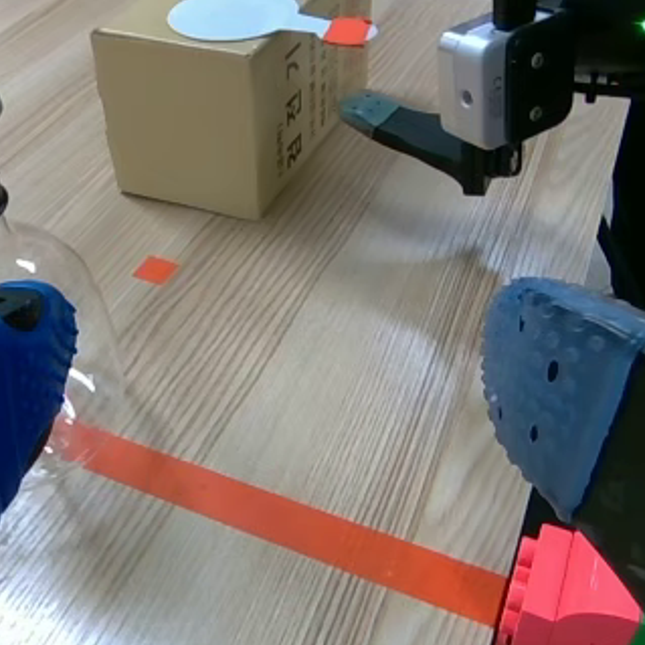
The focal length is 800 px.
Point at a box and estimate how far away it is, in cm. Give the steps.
Position in the image: (213, 120)
Opposite edges: (134, 5), (295, 173)
Apparent size = sqrt((295 - 134)^2 + (173 - 5)^2) = 233 px
Real size ≈ 13.2 cm
Depth = focal length * real size / apparent size = 800 * 13.2 / 233 = 45.3 cm
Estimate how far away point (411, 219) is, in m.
0.440
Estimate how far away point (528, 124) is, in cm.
29.3
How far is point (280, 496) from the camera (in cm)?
31.0
